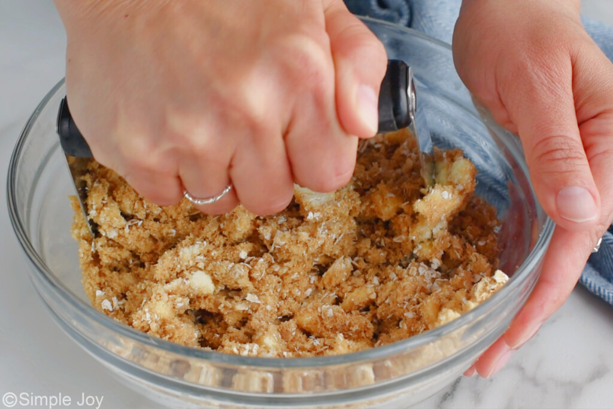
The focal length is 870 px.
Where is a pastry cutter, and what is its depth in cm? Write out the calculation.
Pixel: (388, 121)
Edges: (66, 154), (422, 111)
Size in the image = sqrt((422 - 66)^2 + (154 - 111)^2) = 359 px
Actual size: about 13.3 cm
Distance from the camera = focal length * actual size / size in the image = 870 * 13.3 / 359 = 32.2 cm
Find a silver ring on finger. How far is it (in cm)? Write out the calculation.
Pixel: (206, 199)
Edges: (188, 200), (231, 189)
Size in the image = sqrt((231 - 188)^2 + (200 - 189)^2) = 44 px
Actual size: about 1.6 cm
Distance from the camera = focal length * actual size / size in the image = 870 * 1.6 / 44 = 31.6 cm
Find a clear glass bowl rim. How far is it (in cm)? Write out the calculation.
Pixel: (246, 359)
Edges: (25, 253), (514, 289)
Size in the image = sqrt((514 - 25)^2 + (289 - 253)^2) = 490 px
Actual size: about 16.8 cm
Distance from the camera = focal length * actual size / size in the image = 870 * 16.8 / 490 = 29.8 cm
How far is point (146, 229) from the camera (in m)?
0.358
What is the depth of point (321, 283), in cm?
34.9
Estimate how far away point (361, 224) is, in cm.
36.7
